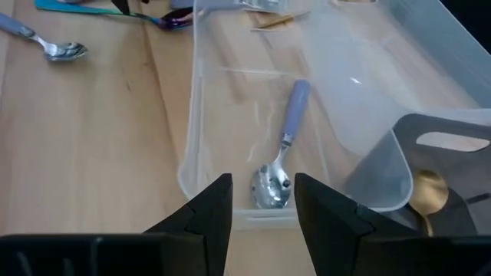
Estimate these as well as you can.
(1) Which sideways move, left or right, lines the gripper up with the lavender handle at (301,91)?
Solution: Right.
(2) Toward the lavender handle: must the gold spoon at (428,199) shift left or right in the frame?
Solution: Left.
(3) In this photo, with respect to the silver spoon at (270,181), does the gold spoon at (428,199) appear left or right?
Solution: Right.
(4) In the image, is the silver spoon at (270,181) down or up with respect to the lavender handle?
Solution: Down.
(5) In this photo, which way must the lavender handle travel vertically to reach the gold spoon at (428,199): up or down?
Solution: Down.
